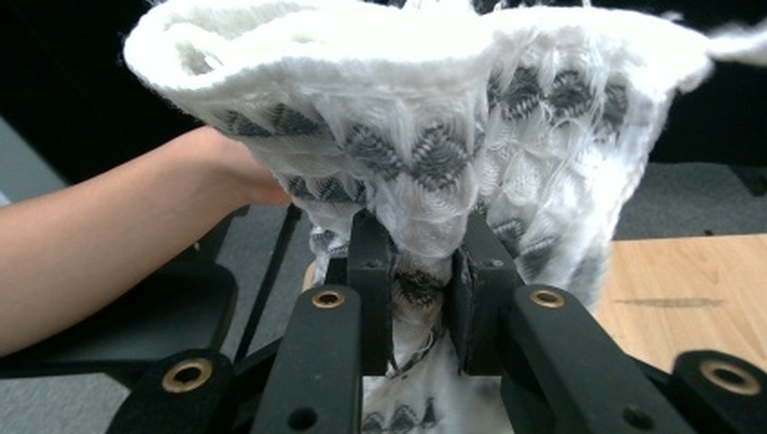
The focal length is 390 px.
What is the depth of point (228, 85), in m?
0.07
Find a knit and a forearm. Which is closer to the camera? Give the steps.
Knit: at (435, 109), depth ≈ 6.3 cm
Forearm: at (109, 245), depth ≈ 24.5 cm
Comparison: 6.3 < 24.5
Closer to the camera: knit
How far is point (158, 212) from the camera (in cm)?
24.1
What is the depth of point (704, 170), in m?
1.26
